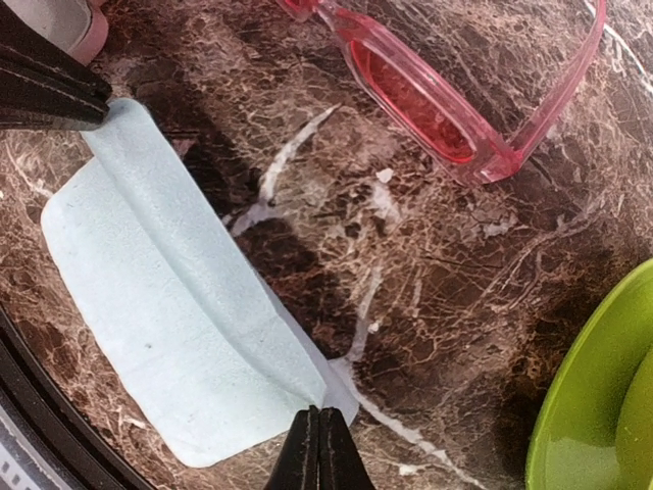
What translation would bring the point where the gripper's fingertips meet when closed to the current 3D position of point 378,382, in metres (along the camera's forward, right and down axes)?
(0.032, 0.023, 0.000)

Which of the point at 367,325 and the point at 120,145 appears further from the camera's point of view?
the point at 367,325

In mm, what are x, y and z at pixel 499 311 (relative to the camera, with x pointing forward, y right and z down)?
(123, 72, 26)

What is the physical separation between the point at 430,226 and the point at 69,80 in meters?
0.12

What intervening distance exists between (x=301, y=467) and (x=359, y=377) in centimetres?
6.4

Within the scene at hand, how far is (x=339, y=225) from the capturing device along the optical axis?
4.85 inches

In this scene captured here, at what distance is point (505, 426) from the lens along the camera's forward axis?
12.6cm

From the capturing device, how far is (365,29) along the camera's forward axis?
79mm

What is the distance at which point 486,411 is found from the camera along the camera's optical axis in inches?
4.94

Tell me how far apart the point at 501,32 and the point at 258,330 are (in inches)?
5.99

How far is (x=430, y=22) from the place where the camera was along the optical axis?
0.386 ft

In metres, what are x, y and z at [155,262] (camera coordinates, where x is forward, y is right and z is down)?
(0.125, -0.062, 0.007)

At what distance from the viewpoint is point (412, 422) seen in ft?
0.41

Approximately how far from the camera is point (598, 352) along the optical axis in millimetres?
115

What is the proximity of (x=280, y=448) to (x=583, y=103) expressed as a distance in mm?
201

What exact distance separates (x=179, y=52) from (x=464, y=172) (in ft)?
0.40

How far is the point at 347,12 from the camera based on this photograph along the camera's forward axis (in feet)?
0.27

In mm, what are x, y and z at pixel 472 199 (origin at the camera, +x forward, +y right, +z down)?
(121, 58, -17)

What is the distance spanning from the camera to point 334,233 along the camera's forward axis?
0.12 metres

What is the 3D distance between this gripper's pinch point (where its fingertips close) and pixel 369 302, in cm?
4.8

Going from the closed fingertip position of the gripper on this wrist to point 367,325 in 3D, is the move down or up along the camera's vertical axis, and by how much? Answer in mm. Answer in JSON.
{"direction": "up", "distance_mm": 23}

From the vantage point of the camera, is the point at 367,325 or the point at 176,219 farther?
the point at 367,325

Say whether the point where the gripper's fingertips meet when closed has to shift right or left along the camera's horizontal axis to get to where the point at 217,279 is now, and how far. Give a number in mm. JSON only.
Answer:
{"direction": "left", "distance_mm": 29}

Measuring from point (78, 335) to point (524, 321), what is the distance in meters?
0.19

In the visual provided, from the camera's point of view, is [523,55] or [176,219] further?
[523,55]
